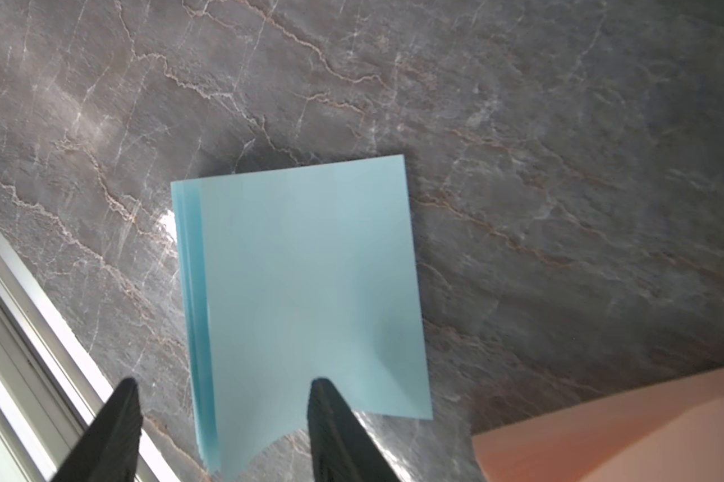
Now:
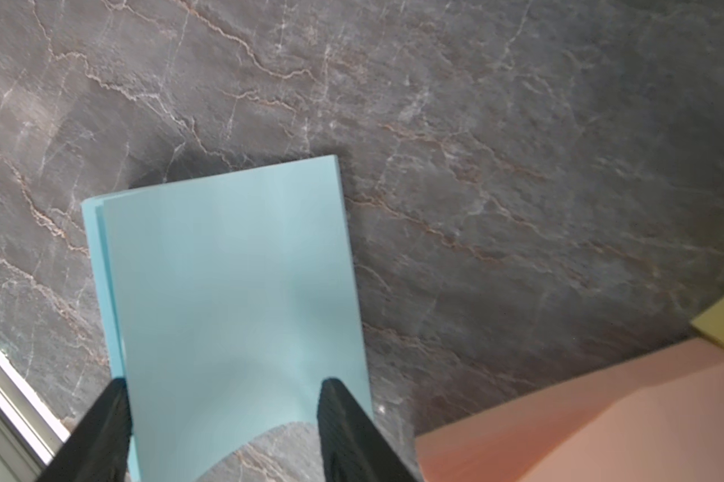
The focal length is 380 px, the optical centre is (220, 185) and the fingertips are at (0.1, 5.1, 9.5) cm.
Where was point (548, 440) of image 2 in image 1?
[614, 443]
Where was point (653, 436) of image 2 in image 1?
out of view
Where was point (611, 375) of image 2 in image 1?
[681, 386]
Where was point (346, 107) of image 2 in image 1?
[414, 111]
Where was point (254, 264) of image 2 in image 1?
[320, 254]
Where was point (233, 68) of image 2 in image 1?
[305, 71]
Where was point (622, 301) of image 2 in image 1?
[695, 313]
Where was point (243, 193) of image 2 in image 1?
[314, 186]
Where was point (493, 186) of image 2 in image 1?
[560, 192]
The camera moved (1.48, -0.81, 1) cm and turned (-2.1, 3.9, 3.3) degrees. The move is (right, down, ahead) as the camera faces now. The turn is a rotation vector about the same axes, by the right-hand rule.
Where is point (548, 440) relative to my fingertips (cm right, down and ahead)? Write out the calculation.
Match in image 1: (614, 443)
Lens distortion: small
Without the rotation = (614, 443) rotated by (2.1, -3.9, -3.3) degrees = (568, 387)
Disparity in y = 387 - 440 = -53 px
Pixels from centre = 387 - 185 = 202 px
Depth = (focal length × move down - pixels from centre × move ahead) / disparity = (380 × (-0.81) - 202 × 1) / (-53) = (-307.8 - 202) / (-53) = -509.8 / (-53) = 9.6 cm
Right of the camera ≈ 8.3 cm
Down from the camera ≈ 6.0 cm
Offset = (right, down, depth) - fingertips = (8.3, 6.0, 9.6) - (0.1, 5.1, 9.5) = (8.2, 0.9, 0.1) cm
Between the fingers? no
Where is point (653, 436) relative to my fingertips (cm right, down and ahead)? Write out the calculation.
Match in image 1: out of view, so can't triangulate
Estimated depth ≈ 9.5 cm
Right of the camera ≈ 10.8 cm
Down from the camera ≈ 5.9 cm
Offset = (right, down, depth) - fingertips = (10.8, 5.9, 9.5) - (0.1, 5.1, 9.5) = (10.7, 0.8, 0.0) cm
Between the fingers? no
